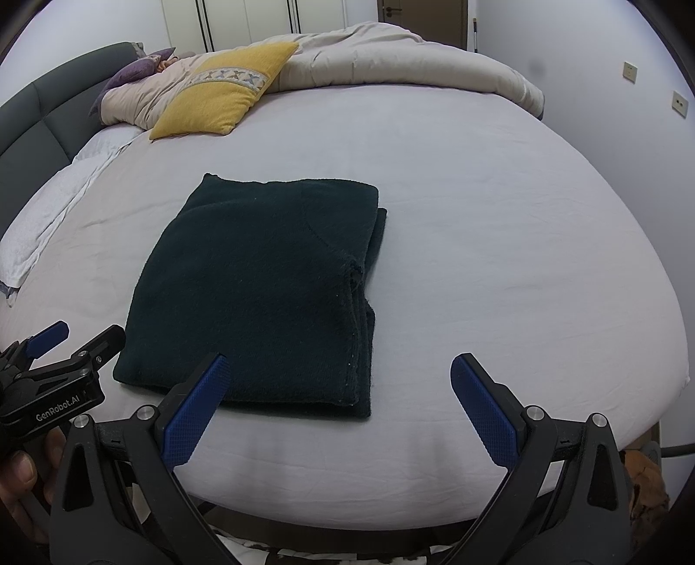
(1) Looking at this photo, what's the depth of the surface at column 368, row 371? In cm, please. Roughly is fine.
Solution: 21 centimeters.
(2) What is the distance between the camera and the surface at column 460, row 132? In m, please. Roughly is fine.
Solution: 0.47 meters.
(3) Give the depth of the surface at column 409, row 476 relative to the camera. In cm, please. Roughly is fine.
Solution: 17 centimeters.
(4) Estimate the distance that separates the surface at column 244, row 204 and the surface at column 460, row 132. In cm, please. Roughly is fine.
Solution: 46 centimeters.
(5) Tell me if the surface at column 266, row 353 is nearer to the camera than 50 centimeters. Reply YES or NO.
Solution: YES.
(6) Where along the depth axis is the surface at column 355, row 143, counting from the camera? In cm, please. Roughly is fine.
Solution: 45 centimeters.
